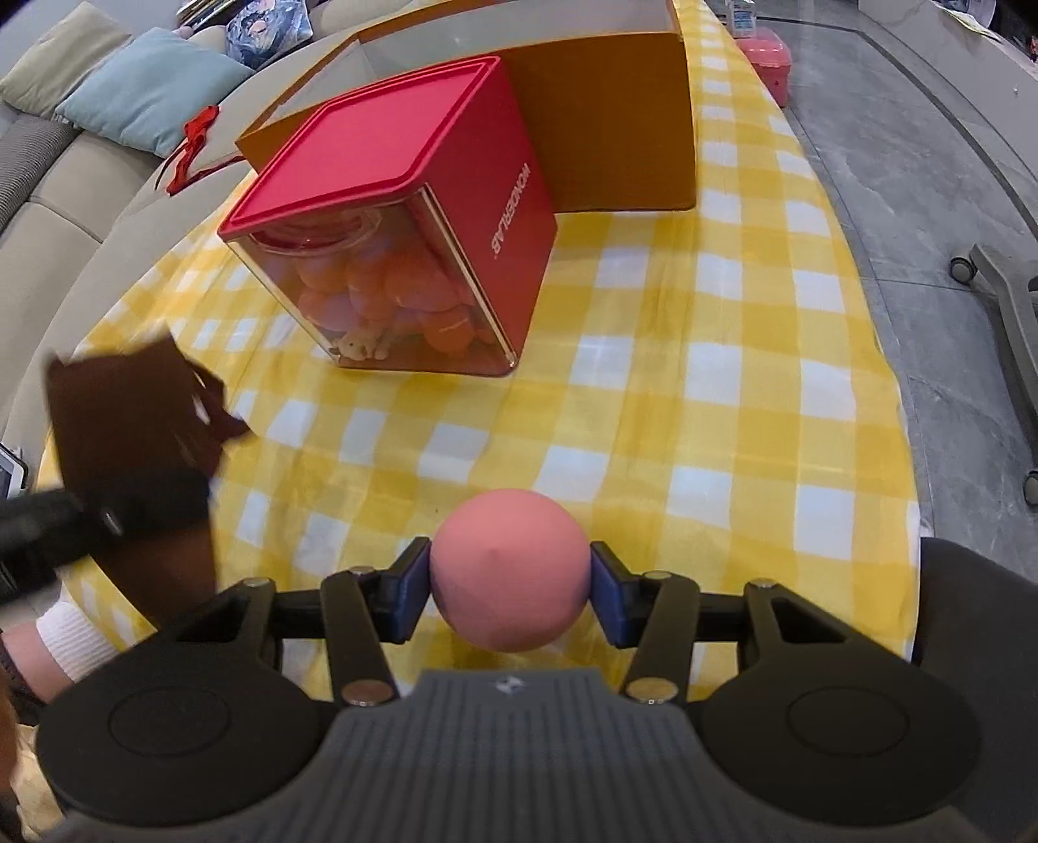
Q1. I need the width of the pink soft ball near (510,563).
Options: 75 millimetres | 26 millimetres | 44 millimetres | 128 millimetres
A1. 44 millimetres

